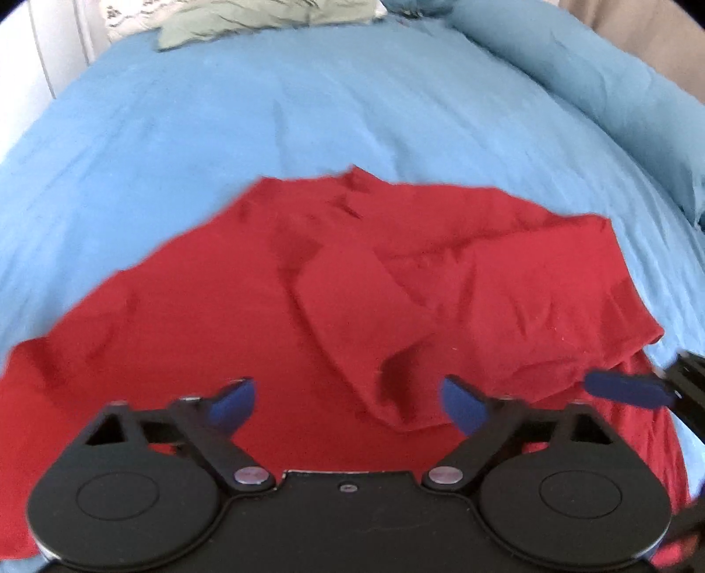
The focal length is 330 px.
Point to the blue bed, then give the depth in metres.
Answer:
(309, 110), 0.359 metres

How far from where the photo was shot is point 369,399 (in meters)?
0.181

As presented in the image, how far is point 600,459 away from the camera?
0.053m

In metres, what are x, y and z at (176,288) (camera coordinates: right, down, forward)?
(-0.124, -0.011, 0.209)

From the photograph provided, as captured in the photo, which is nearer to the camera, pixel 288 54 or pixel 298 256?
pixel 298 256

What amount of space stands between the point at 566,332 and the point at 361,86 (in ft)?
1.403

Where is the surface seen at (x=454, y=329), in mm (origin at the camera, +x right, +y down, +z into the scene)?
(69, 17, 208)

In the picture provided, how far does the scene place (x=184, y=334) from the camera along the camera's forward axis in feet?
0.630

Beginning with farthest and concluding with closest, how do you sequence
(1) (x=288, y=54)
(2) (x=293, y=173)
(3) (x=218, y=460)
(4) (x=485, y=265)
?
(1) (x=288, y=54), (2) (x=293, y=173), (4) (x=485, y=265), (3) (x=218, y=460)

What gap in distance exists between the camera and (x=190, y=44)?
584 millimetres

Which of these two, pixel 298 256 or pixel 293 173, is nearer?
pixel 298 256

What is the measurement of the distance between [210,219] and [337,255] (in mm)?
110

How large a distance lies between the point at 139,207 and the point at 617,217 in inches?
21.58

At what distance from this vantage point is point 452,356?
19.8 cm

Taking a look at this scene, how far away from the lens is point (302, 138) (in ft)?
1.054

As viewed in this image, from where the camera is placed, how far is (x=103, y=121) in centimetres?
35.4

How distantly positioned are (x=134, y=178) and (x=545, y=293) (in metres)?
0.415

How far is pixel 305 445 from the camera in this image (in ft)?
0.544
